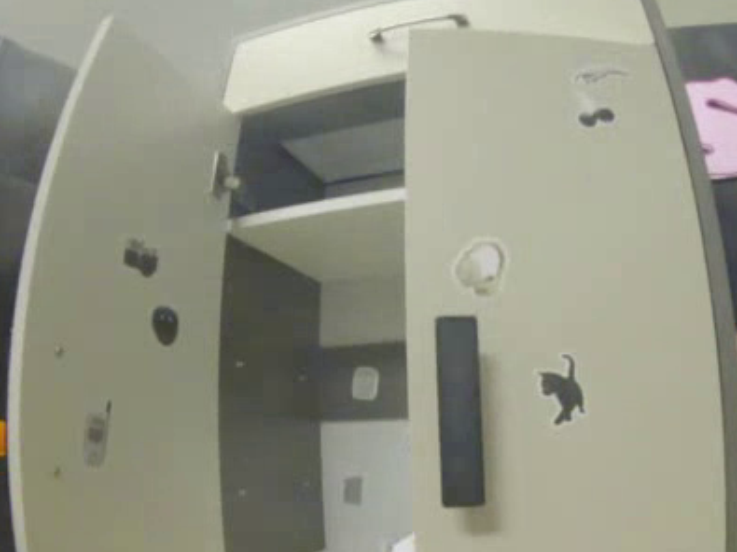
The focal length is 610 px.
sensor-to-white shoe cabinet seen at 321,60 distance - 721 mm
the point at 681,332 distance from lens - 438 mm
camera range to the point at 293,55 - 741 mm
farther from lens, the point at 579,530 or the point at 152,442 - the point at 152,442
